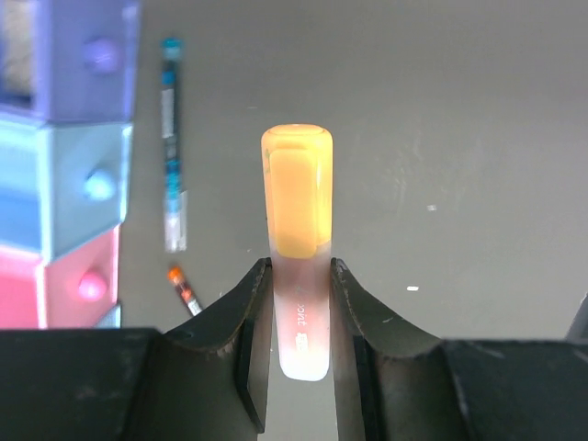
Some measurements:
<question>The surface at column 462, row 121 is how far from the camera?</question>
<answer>221 millimeters.</answer>
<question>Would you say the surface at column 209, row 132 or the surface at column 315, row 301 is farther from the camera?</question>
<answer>The surface at column 209, row 132.</answer>
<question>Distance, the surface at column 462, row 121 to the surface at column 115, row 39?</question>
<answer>211 millimeters.</answer>
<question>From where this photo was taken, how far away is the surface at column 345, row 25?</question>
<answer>209 millimeters.</answer>
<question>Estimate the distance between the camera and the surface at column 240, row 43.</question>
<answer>218 millimeters.</answer>
